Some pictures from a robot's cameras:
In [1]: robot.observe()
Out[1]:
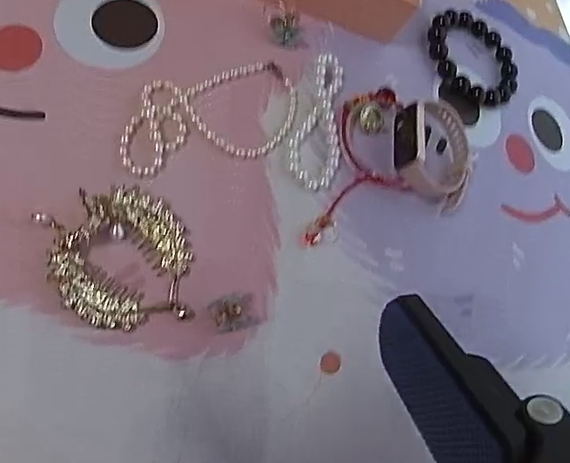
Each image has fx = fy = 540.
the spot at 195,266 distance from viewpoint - 27.9 cm
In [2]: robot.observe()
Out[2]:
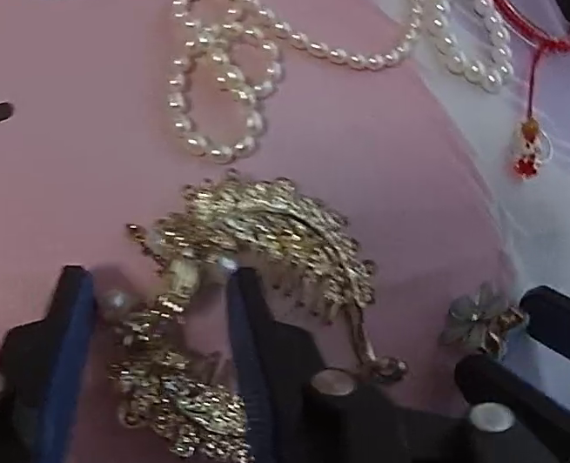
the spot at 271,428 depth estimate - 8.2 cm
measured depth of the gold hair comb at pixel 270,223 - 14.5 cm
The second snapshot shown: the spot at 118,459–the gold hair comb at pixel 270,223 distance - 7.4 cm
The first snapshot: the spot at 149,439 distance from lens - 24.8 cm
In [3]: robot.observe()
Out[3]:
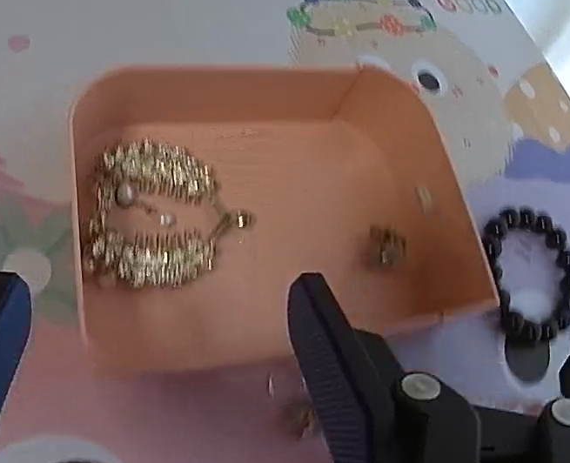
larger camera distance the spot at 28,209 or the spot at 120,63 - the spot at 120,63
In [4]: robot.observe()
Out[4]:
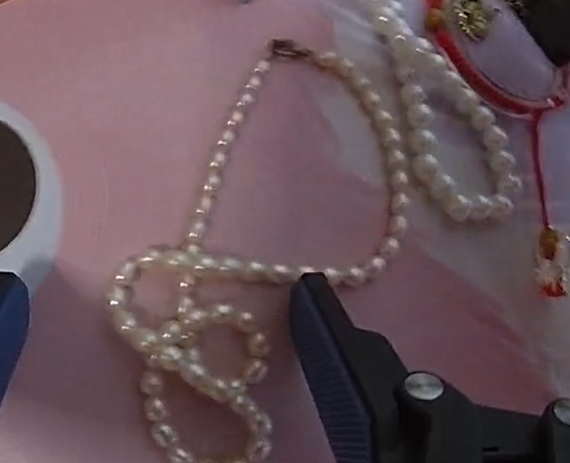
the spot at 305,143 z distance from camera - 14.7 cm
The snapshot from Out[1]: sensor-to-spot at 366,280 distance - 31.4 cm
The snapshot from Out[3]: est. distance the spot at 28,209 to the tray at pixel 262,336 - 12.1 cm
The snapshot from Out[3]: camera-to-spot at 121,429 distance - 20.3 cm
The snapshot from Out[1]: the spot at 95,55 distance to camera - 28.9 cm
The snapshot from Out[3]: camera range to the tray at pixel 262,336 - 23.9 cm
